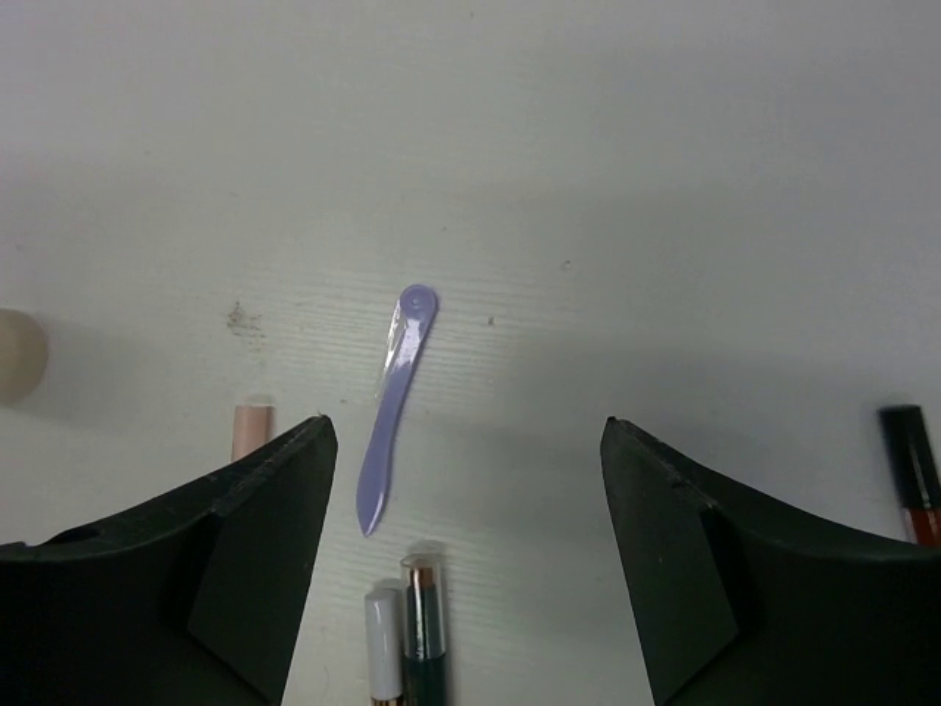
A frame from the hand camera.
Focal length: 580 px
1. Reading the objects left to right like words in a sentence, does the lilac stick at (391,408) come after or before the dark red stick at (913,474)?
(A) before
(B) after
A
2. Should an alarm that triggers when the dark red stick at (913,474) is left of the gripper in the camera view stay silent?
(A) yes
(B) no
A
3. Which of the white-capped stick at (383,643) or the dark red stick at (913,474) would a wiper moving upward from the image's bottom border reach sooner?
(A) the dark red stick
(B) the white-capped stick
B
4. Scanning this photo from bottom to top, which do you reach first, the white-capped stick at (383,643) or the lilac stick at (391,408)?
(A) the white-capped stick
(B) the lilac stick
A
